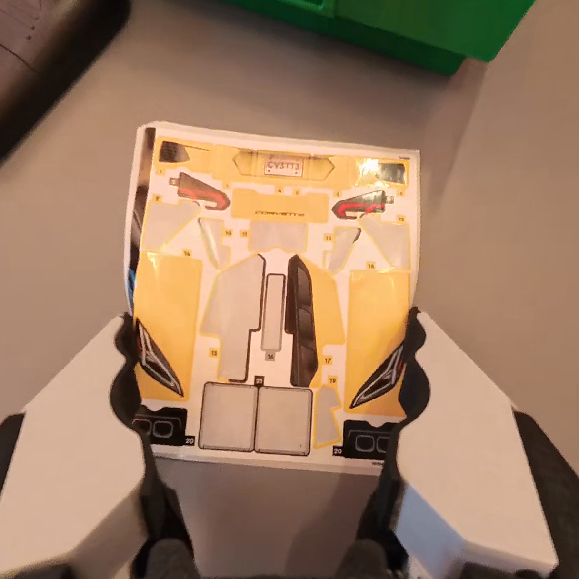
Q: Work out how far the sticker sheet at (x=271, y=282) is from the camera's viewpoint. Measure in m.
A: 0.156
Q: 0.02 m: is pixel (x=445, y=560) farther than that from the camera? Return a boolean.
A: True
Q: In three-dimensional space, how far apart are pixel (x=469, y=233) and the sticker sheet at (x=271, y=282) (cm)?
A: 8.5
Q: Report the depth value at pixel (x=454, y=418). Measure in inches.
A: 3.3
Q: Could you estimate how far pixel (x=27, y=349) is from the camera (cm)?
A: 14.3
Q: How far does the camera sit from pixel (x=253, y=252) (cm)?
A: 16.0
